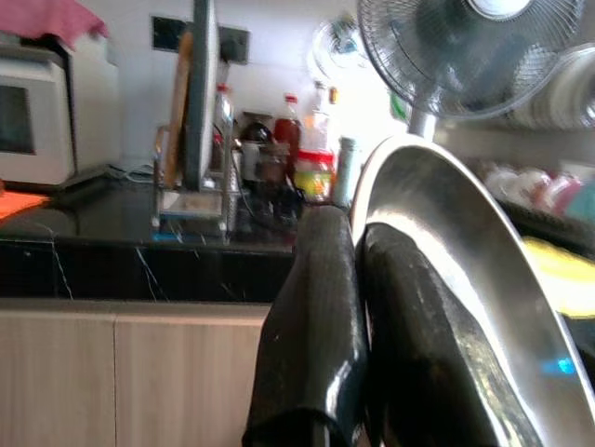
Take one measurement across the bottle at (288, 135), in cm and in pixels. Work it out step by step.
True span ≈ 6.5 cm
Endpoints: (274, 135), (299, 135)
Apparent span = 299 − 274 = 25 px
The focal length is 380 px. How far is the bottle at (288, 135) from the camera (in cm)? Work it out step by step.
Depth = focal length × true span ÷ apparent span = 380 × 6.5 ÷ 25 = 98.8 cm
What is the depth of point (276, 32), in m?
0.966
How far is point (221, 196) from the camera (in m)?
0.675
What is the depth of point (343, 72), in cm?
101.8
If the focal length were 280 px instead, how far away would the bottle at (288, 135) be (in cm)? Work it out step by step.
Depth = focal length × true span ÷ apparent span = 280 × 6.5 ÷ 25 = 72.8 cm
